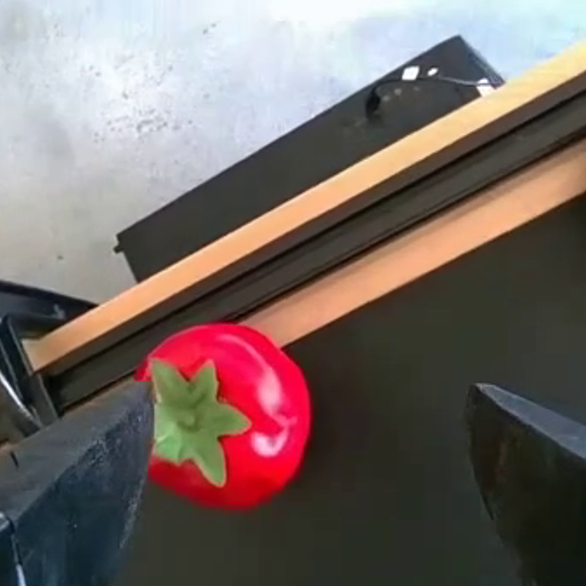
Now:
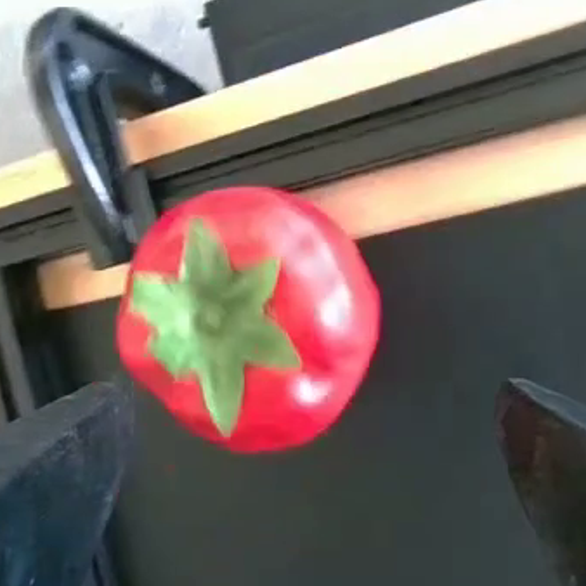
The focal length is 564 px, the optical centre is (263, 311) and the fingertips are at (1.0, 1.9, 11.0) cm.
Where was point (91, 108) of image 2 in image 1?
[1, 339]
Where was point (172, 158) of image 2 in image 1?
[70, 356]
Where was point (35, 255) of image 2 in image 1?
out of view
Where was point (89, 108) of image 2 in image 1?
[0, 339]
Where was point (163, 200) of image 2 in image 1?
[61, 389]
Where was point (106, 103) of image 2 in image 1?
[13, 333]
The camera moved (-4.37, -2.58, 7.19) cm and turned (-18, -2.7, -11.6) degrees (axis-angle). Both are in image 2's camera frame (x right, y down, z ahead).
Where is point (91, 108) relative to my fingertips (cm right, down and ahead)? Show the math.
In image 1: (1, 339)
Lens distortion: small
Corrected for the turn = (1, 339) rotated by (18, 2.7, 11.6) degrees = (39, 107)
Disparity in x = 39 - 91 = -52 px
Pixels from centre = 39 - 263 = -224 px
Depth = (focal length × move right - pixels from centre × move ahead) / disparity = (564 × (-4.37) - (-224) × 7.19) / (-52) = (-2464.68 - (-1610.56)) / (-52) = -854.12 / (-52) = 16.4 cm
Right of the camera = (x - centre x) × depth / focal length = (91 - 263) × 16.4 / 564 = -5.0 cm
Down from the camera = (y - centre y) × depth / focal length = (108 - 311) × 16.4 / 564 = -5.9 cm
From the fingertips = (right, down, depth) - fingertips = (-5.0, -5.9, 16.4) - (1.0, 1.9, 11.0) = (-6.0, -7.8, 5.4) cm
Would the fingertips close on that exact spot? no
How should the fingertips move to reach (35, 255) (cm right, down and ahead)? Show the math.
In image 1: out of view, so can't triangulate
Estimated depth ≈ 18.6 cm
Right of the camera = (x - centre x) × depth / focal length = (35 - 263) × 18.6 / 564 = -7.5 cm
Down from the camera = (y - centre y) × depth / focal length = (255 - 311) × 18.6 / 564 = -1.8 cm
From the fingertips = (right, down, depth) - fingertips = (-7.5, -1.8, 18.6) - (1.0, 1.9, 11.0) = (-8.5, -3.7, 7.6) cm
Would the fingertips close on that exact spot? no
